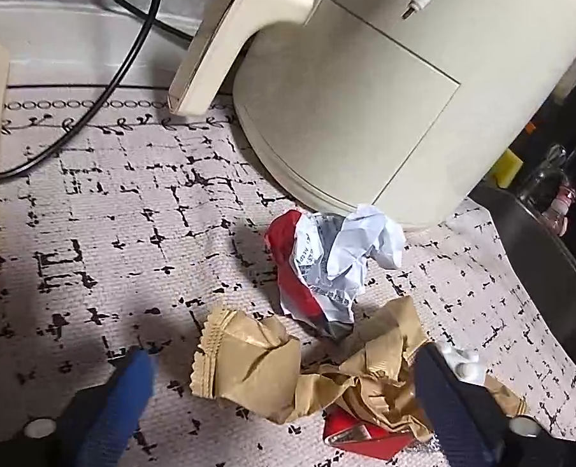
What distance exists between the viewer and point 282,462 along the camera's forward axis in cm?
15.2

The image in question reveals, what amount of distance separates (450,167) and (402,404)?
175 millimetres

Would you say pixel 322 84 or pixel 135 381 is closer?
pixel 135 381

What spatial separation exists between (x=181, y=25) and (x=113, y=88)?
15.4 centimetres

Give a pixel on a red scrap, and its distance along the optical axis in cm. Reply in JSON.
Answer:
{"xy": [364, 436], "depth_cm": 16.0}

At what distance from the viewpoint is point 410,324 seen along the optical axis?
0.19 metres

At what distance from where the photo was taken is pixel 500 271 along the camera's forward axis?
14.39 inches

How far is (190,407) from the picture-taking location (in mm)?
152

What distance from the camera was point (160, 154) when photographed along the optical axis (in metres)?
0.26

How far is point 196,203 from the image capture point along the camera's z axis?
238 millimetres

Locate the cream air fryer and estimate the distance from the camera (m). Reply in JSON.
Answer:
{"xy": [407, 62], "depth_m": 0.200}

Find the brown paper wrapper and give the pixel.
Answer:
(282, 380)

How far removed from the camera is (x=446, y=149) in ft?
0.80

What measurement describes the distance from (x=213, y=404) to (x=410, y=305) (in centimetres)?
11.5

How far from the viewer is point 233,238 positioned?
0.23 meters

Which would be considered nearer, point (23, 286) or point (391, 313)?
point (23, 286)

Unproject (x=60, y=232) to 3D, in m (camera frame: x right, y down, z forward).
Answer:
(-0.118, -0.001, 0.179)

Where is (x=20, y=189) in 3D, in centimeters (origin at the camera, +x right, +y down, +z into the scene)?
(-15.0, -2.6, 18.2)

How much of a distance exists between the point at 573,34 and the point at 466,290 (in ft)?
0.75

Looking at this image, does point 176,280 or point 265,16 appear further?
point 265,16
